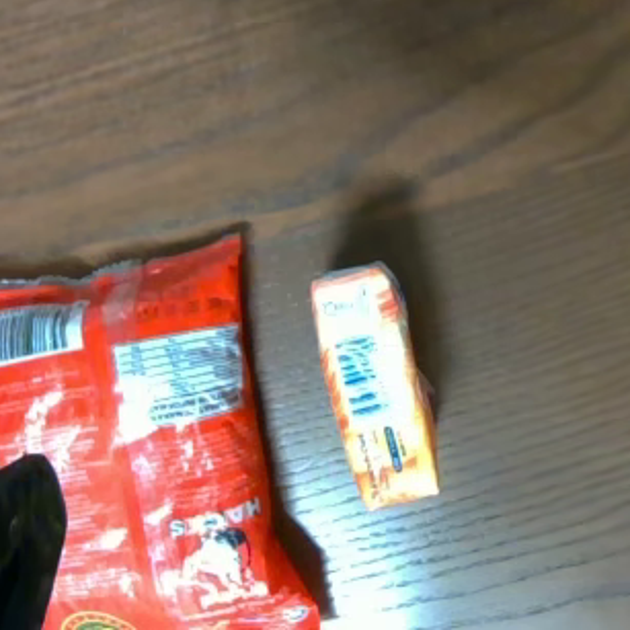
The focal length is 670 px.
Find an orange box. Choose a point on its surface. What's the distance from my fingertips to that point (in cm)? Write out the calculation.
Where the fingertips would meet: pixel (378, 502), depth ≈ 9.5 cm
Orange box: pixel (370, 370), depth ≈ 20.8 cm
Ahead = object depth − fingertip depth = 20.8 − 9.5 = 11.3 cm
Right of the fingertips ≈ -0.3 cm
Down from the fingertips ≈ 0.0 cm
Total distance = √(ahead² + right² + down²) = √(11.3² + (-0.3)² + 0.0²) = 11.3 cm
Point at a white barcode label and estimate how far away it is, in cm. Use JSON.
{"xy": [23, 333], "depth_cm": 23.5}
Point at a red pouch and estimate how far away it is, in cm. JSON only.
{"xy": [105, 353], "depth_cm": 23.2}
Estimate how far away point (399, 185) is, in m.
0.26
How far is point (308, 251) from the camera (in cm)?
26.1
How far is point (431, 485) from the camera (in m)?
0.21
